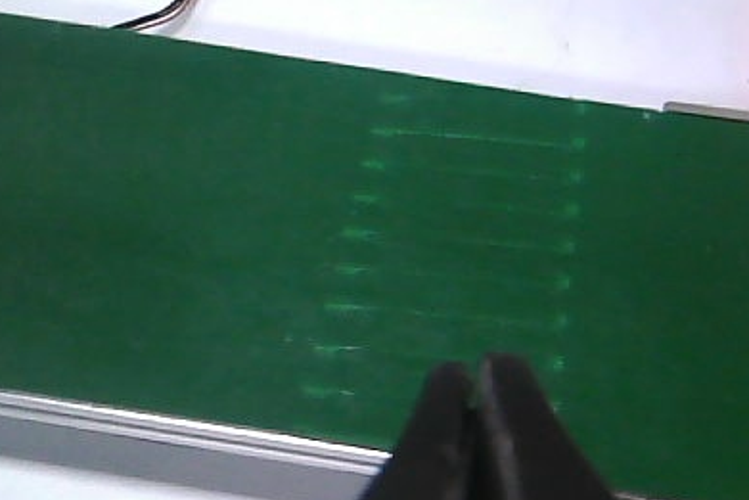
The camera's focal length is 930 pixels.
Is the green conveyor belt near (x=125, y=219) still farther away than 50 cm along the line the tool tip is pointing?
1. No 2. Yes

1

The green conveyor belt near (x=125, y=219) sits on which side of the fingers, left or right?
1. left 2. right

1

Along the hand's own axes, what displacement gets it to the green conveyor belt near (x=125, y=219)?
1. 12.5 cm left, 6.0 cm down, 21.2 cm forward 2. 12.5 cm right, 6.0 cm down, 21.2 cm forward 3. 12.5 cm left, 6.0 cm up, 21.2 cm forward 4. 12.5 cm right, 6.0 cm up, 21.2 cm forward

1

